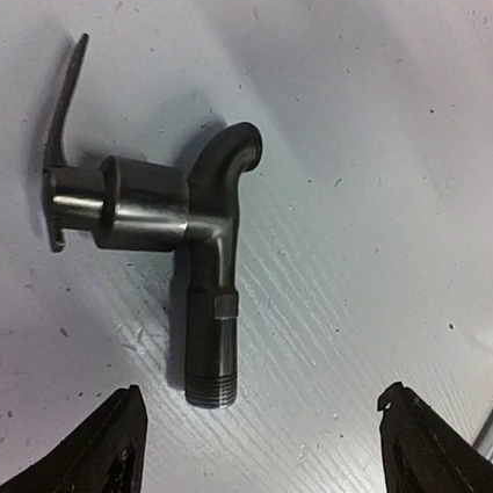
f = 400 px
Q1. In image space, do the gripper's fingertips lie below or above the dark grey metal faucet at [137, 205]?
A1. below

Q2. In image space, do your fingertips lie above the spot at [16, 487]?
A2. yes

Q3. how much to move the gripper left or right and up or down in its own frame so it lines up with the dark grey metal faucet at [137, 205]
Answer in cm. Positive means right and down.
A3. [-3.9, -4.0]

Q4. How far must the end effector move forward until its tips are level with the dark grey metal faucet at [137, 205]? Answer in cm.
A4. 3.8

